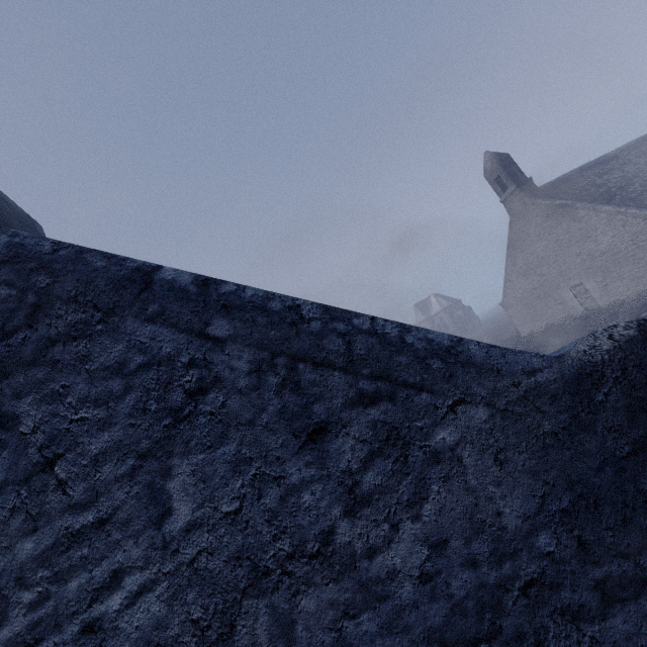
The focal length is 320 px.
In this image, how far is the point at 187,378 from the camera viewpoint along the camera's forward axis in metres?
1.42

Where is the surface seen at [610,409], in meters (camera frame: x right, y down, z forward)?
(1.23, 0.37, 1.39)

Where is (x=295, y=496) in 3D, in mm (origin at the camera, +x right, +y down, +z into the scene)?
(-113, 704, 1313)

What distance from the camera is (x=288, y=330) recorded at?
1.48 meters

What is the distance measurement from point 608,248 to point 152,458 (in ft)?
79.7

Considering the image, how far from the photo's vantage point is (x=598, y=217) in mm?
17906

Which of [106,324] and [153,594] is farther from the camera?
[106,324]

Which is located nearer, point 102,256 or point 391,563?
point 391,563

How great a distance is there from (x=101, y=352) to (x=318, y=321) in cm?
98

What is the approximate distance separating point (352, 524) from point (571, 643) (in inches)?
35.9

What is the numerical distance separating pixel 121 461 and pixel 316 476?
31.9 inches

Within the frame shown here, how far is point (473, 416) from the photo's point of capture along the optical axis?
1.38 meters

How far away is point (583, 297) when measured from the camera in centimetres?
2128

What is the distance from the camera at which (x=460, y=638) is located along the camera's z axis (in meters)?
1.21

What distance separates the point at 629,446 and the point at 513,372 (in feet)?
1.74

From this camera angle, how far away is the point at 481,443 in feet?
4.47

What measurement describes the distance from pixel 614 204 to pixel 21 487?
24877mm

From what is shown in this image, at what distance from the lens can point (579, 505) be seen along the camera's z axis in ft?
4.30

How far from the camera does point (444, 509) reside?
1.31 metres

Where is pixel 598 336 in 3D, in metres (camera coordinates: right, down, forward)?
(1.32, 0.06, 1.55)

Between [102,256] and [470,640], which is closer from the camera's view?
[470,640]
